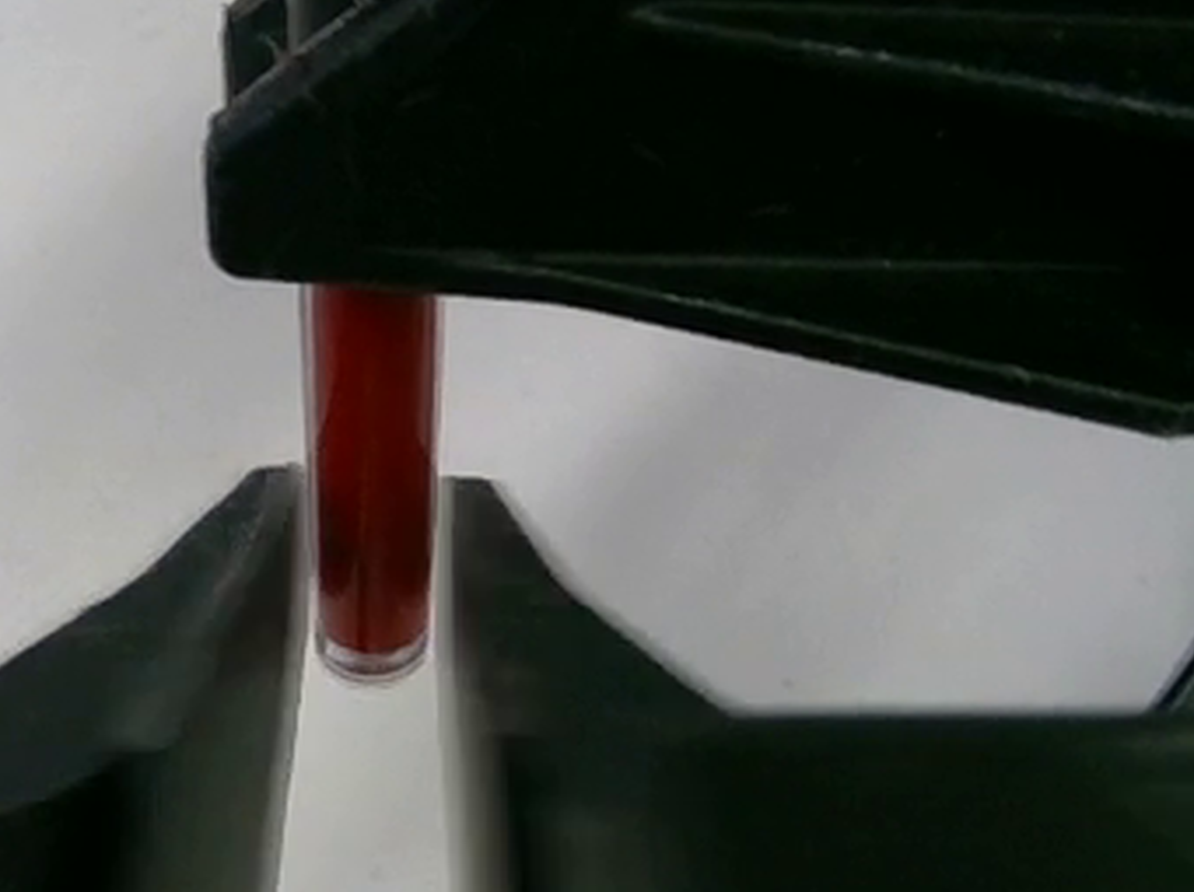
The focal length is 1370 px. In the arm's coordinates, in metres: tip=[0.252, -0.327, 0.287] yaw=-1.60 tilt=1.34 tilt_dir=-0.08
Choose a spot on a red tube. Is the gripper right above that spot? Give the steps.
Red tube: pixel (369, 484)
Spot straight below the gripper: (373, 502)
Error right in the picture ≈ -0.003 m
Error up in the picture ≈ -0.004 m
Picture right, in the arm's axes = (cos(yaw), sin(yaw)) = (cos(-1.60), sin(-1.60)) = (-0.029, -1.000)
Picture up, in the arm's axes = (-sin(yaw), cos(yaw)) = (1.000, -0.029)
Move = error right × picture right + error up × picture up = -0.003 × (-0.029, -1.000) + (-0.004) × (1.000, -0.029) = (-0.004, 0.003) m
Goal = tip + move = (0.252, -0.327) + (-0.004, 0.003) = (0.248, -0.324) m
Length of the move = √((-0.004)² + 0.003²) = 0.005 m
Lined up (within 0.02 m)? 0.005 < 0.02, so yes
